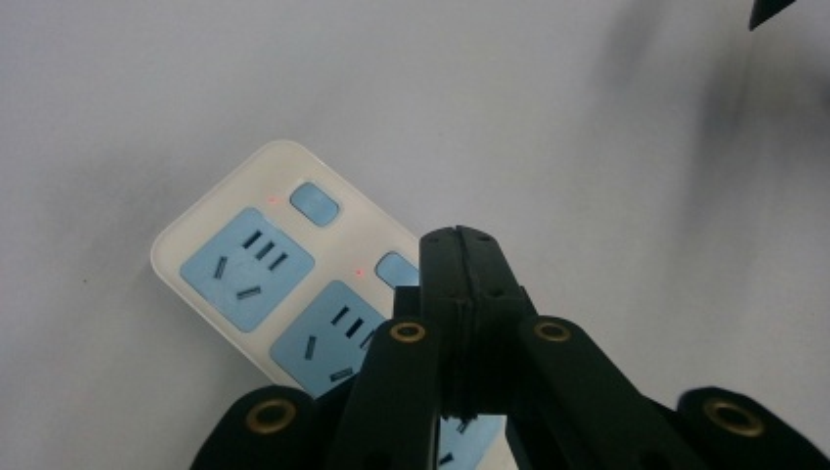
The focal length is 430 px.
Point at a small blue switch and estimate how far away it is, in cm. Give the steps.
Pixel: (316, 206)
Edges: (298, 187), (331, 220)
Apparent span = √((331 − 298)² + (220 − 187)²) = 47 px
Real span ≈ 1.9 cm
Depth = focal length × real span / apparent span = 430 × 1.9 / 47 = 17.4 cm
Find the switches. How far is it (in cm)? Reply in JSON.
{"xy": [398, 267], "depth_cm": 15.9}
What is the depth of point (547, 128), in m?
0.23
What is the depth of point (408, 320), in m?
0.07
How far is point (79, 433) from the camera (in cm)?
15.3
